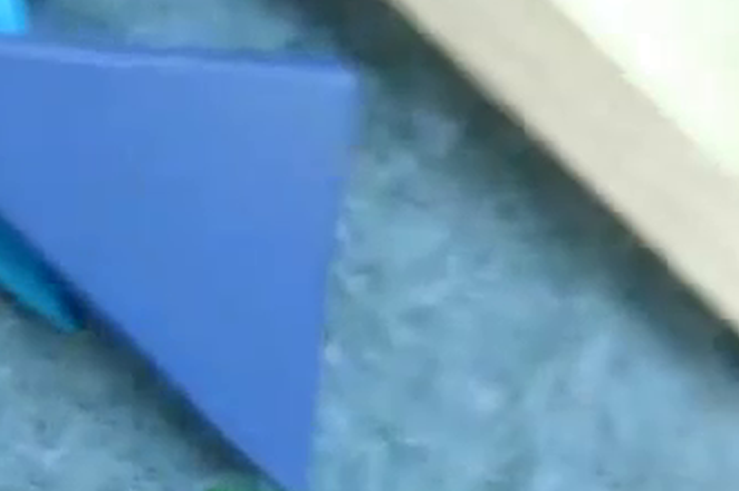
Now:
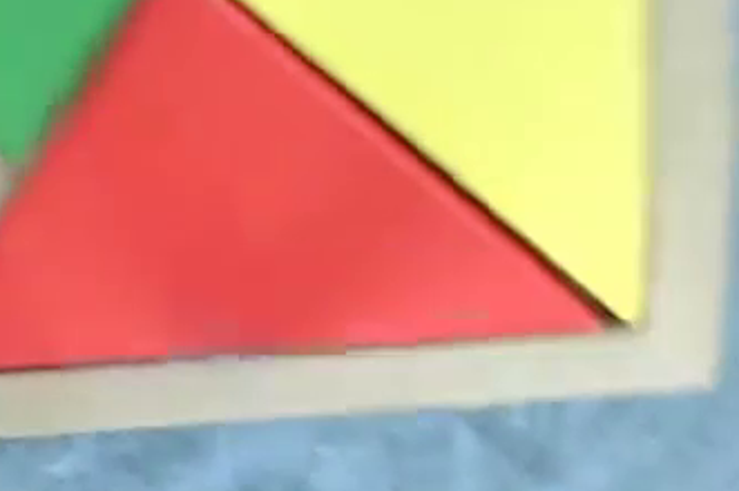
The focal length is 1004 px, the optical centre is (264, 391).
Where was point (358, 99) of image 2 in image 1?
out of view
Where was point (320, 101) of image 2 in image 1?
out of view
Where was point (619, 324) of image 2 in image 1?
out of view
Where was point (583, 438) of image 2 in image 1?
out of view
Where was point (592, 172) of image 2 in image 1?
out of view
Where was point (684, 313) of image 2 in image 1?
out of view
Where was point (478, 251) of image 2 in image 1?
out of view
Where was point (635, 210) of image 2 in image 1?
out of view
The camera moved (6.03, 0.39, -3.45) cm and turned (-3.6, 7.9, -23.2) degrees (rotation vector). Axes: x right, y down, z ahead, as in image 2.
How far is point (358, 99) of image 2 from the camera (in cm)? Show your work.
Same point in image 1: out of view, so can't triangulate
Depth by eye ≈ 12.0 cm
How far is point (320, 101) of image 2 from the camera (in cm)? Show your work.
Same point in image 1: out of view, so can't triangulate
Depth by eye ≈ 12.0 cm
